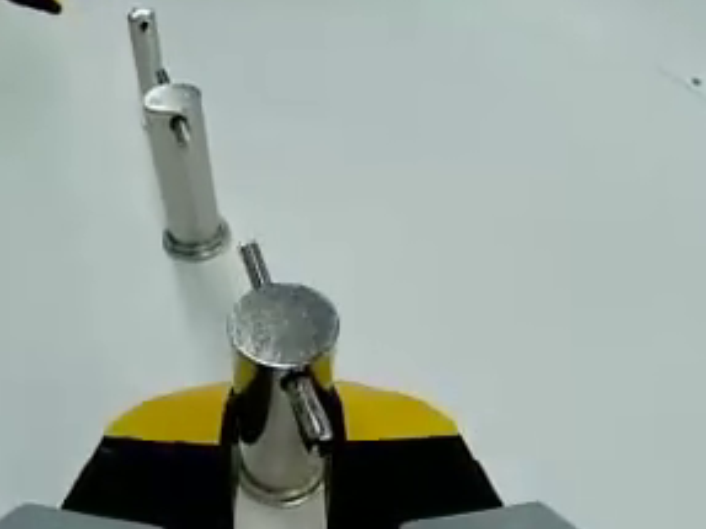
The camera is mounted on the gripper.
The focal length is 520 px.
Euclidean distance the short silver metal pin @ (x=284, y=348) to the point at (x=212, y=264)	11.0 centimeters.
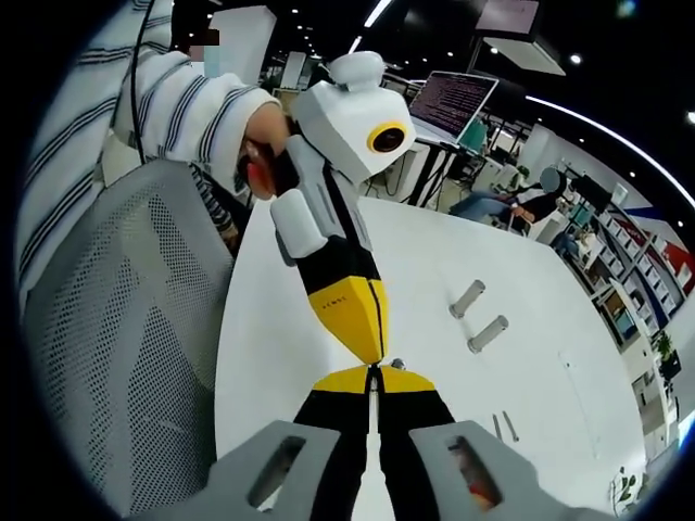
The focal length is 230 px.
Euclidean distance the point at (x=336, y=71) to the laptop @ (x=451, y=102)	61.7 centimeters.
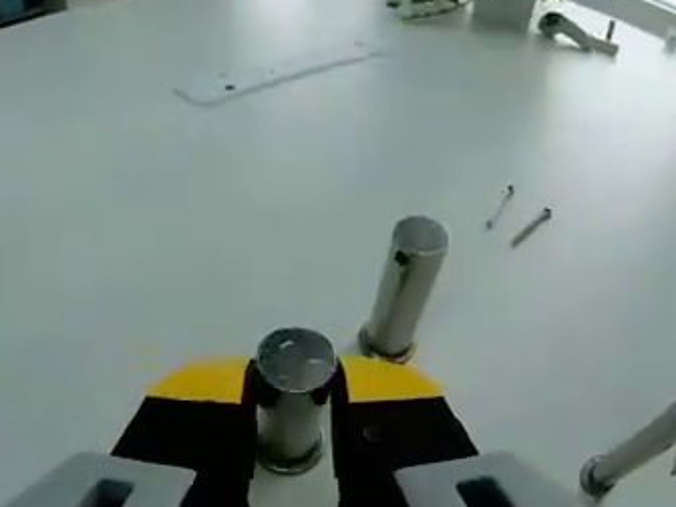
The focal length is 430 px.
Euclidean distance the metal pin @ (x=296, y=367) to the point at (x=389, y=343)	7.4 centimeters.
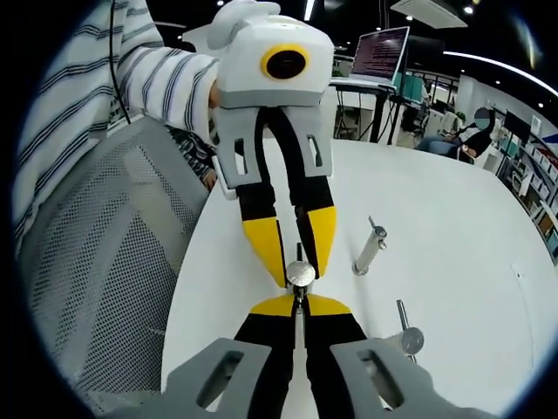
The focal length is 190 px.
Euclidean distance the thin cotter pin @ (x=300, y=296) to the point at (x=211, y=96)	18.6 centimeters.
